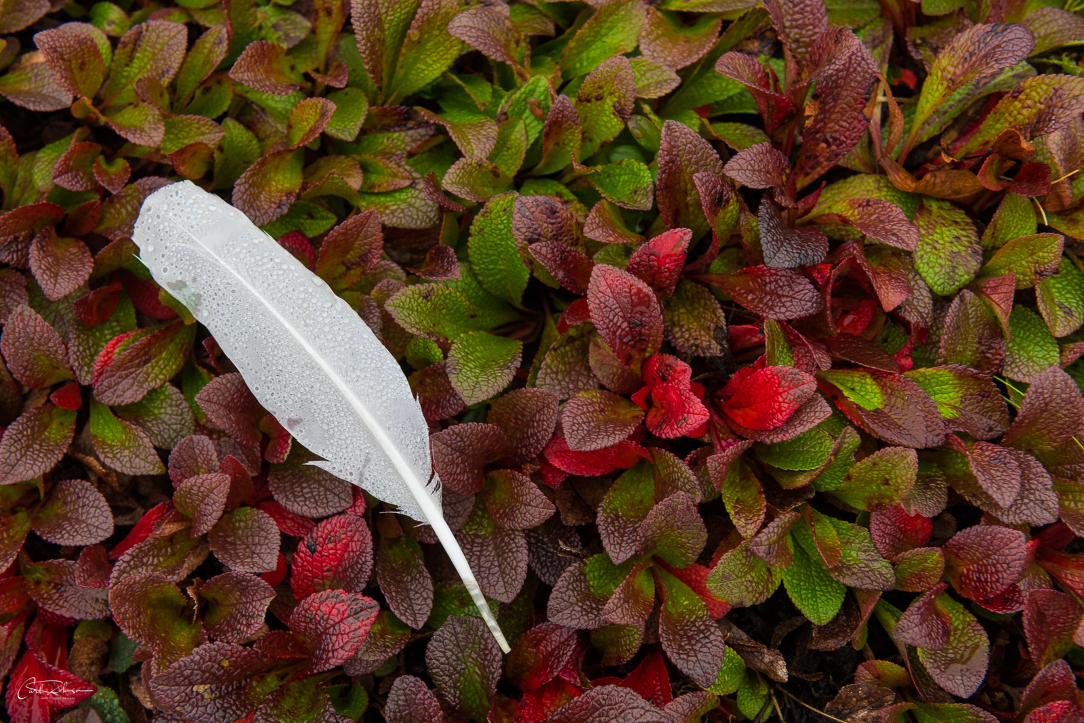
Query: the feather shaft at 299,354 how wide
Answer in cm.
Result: That'd be about 3.3cm.
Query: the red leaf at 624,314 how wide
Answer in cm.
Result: That'd be about 1.7cm.
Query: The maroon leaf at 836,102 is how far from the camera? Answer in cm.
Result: 26.1cm.
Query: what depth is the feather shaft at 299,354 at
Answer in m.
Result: Maybe 0.239m.
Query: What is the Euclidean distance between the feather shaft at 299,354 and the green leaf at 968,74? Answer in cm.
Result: 20.2cm or so.
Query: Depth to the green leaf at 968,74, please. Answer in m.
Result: It's roughly 0.263m from the lens.
